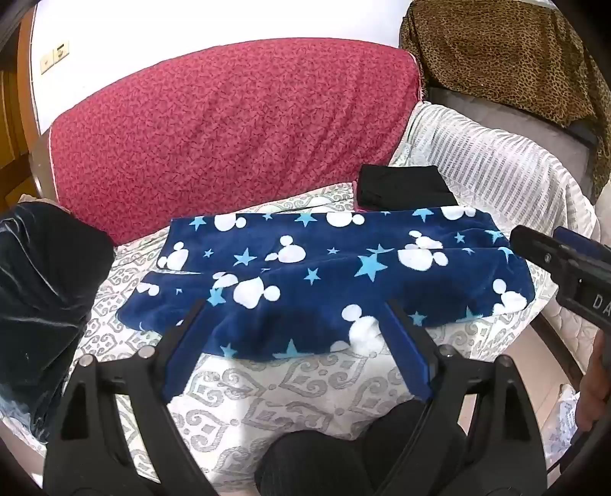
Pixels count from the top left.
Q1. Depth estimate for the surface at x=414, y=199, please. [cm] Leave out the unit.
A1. 54.3

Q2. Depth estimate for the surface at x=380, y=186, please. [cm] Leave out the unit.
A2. 59.3

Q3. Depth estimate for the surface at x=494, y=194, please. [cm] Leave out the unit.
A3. 47.6

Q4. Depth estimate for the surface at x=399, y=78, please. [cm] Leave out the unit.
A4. 59.5

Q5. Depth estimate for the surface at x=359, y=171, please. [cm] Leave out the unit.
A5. 69.9

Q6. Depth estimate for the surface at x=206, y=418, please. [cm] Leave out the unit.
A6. 21.5

